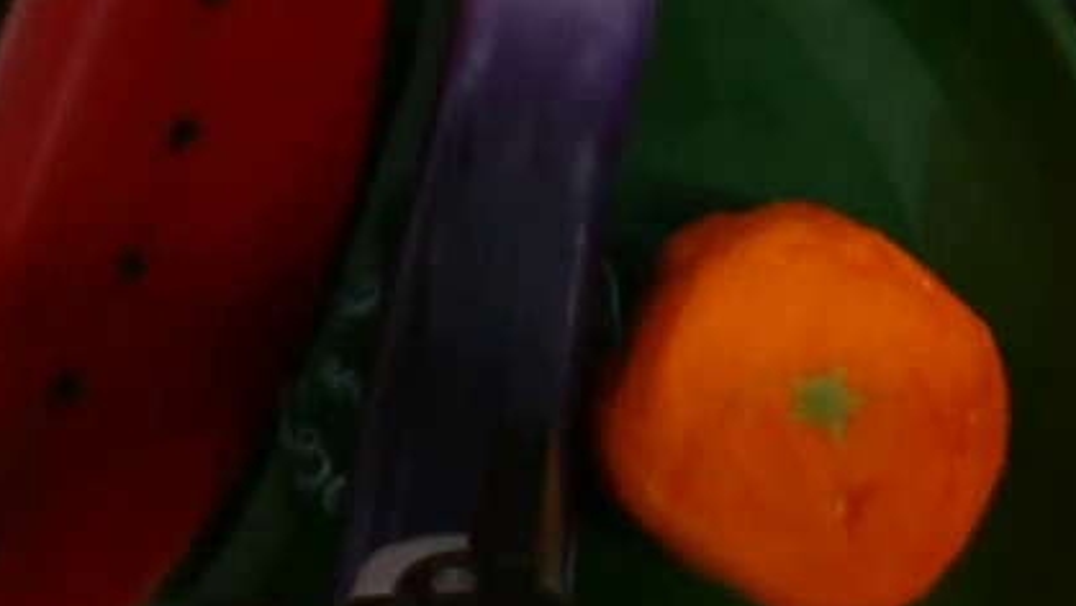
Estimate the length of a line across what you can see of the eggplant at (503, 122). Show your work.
Physical size: about 2.6 cm
Edge pixels: (437, 108), (620, 147)
Size in pixels = sqrt((620 - 437)^2 + (147 - 108)^2) = 187 px
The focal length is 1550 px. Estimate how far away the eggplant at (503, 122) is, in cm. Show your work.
Depth = focal length * physical size / size in pixels = 1550 * 2.6 / 187 = 21.6 cm
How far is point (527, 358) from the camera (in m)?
0.21
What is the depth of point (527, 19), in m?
0.21
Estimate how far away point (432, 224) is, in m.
0.21
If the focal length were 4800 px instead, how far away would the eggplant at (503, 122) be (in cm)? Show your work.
Depth = focal length * physical size / size in pixels = 4800 * 2.6 / 187 = 66.7 cm
